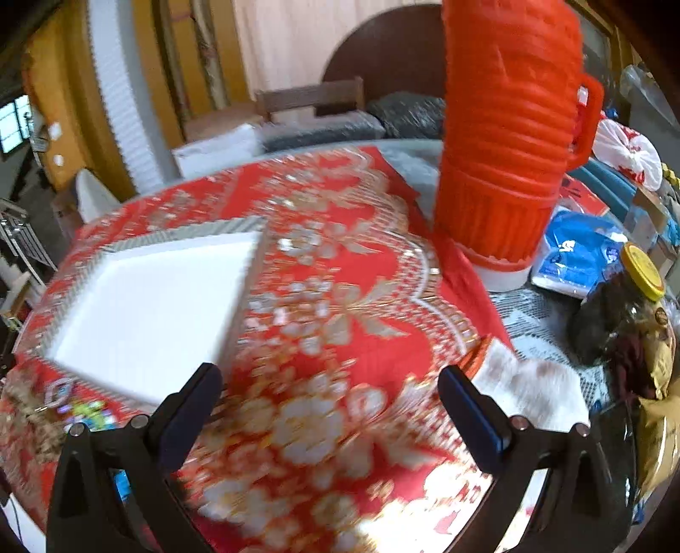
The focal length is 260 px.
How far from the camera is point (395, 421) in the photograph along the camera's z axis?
0.16 meters

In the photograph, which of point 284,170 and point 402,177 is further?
point 284,170

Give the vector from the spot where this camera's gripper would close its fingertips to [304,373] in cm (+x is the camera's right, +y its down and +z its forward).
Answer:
(-1.9, 2.6, 6.2)

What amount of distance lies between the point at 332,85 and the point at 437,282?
875 millimetres

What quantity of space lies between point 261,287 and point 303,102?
32.89 inches

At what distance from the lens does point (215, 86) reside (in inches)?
31.16

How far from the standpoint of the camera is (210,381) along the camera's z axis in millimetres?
95

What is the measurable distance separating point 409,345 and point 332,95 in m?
0.93

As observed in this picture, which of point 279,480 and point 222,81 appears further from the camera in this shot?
point 222,81

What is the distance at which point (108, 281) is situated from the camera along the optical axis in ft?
1.00

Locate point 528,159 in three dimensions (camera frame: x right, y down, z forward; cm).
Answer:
(14.8, -9.7, 13.1)

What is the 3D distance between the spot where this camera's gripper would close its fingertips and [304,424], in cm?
6.8

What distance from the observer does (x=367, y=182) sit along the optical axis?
0.39 meters

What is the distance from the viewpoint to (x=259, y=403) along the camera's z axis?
0.581 feet

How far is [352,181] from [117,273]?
0.41m

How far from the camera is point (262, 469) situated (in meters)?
0.14

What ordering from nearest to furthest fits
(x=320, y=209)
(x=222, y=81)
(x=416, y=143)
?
(x=320, y=209), (x=416, y=143), (x=222, y=81)

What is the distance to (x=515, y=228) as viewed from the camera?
0.17 meters

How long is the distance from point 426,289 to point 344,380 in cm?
11.5

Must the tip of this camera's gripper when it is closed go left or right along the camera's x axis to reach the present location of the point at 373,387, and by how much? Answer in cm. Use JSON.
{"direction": "right", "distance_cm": 3.2}

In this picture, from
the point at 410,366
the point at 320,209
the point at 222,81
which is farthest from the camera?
the point at 222,81

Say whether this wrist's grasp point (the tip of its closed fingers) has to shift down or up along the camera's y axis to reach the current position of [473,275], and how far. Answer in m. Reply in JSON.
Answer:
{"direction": "up", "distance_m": 0.051}

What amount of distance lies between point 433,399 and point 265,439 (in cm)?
12.2

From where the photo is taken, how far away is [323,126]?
605 mm

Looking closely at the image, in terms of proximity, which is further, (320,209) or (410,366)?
(320,209)

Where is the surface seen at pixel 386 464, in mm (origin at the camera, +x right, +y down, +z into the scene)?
(38, 112, 138)

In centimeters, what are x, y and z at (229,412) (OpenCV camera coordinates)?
(-7.5, 9.3, 17.3)
